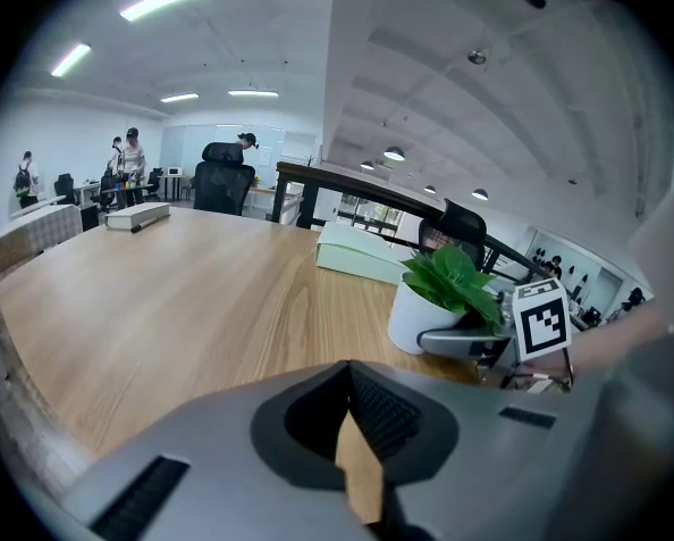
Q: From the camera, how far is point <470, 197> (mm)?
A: 5069
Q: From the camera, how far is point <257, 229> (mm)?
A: 589
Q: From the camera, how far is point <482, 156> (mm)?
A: 3453
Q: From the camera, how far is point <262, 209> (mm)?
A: 4496
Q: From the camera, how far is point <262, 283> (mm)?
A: 308
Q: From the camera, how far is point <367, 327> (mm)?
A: 268
